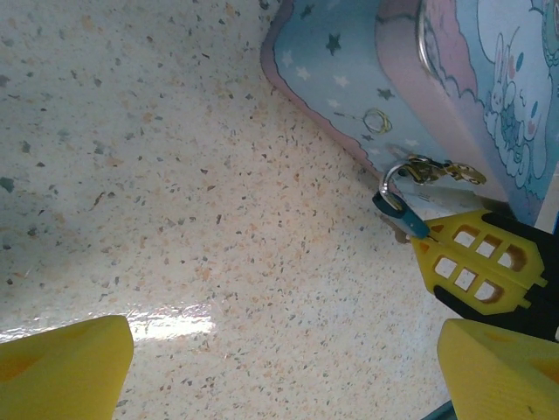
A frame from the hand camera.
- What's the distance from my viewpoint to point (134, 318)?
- 0.131m
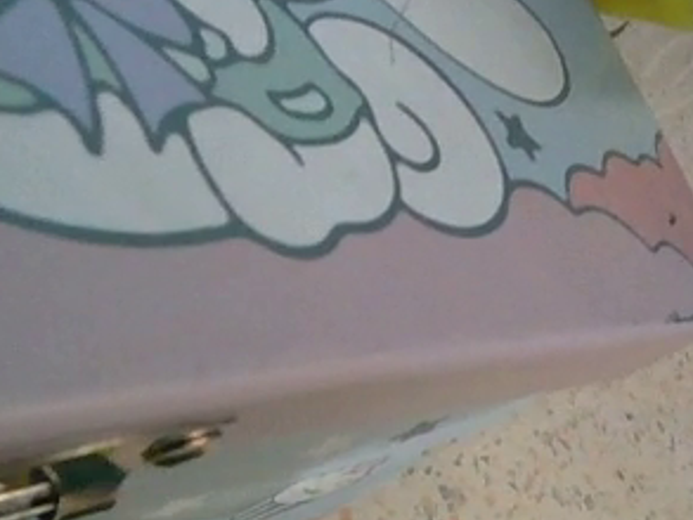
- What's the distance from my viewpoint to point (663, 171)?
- 0.106m
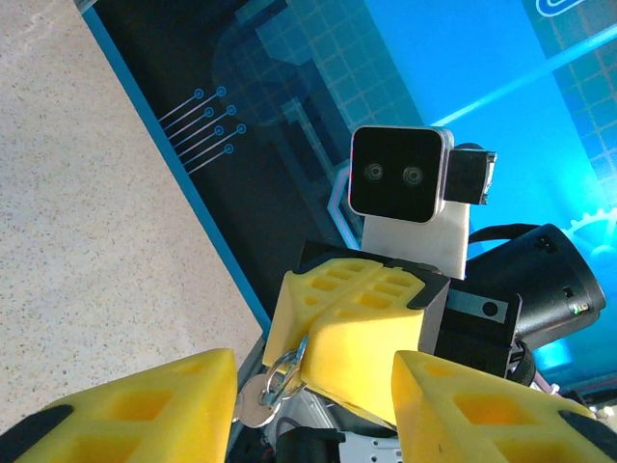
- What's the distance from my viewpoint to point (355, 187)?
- 0.179m
